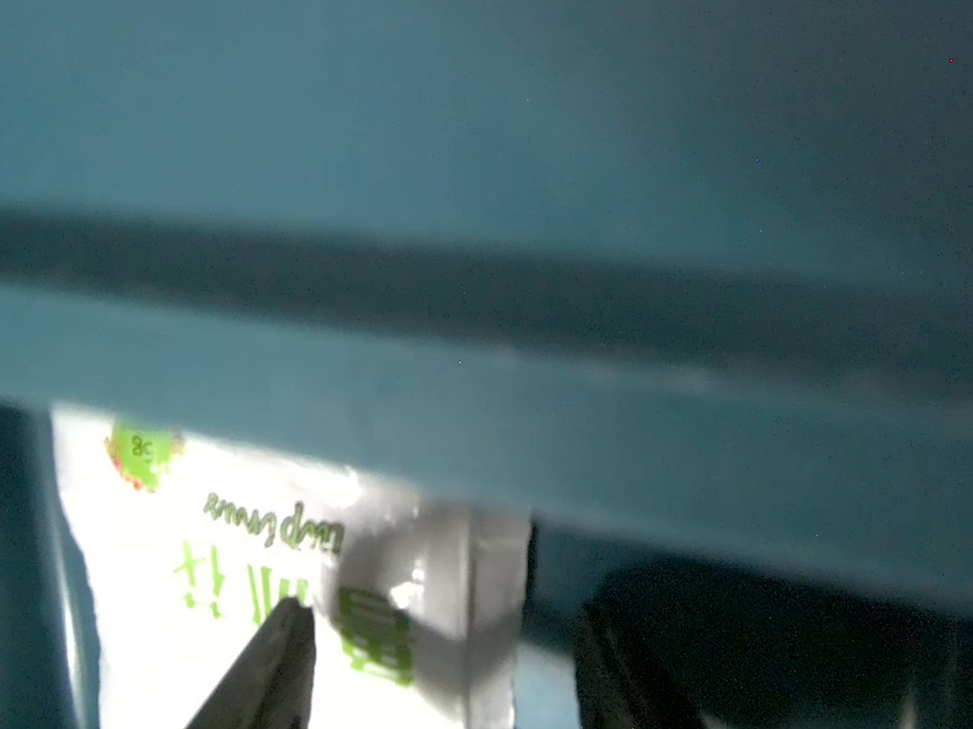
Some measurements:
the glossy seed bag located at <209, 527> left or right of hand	Left
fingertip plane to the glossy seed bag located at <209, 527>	1.6 cm
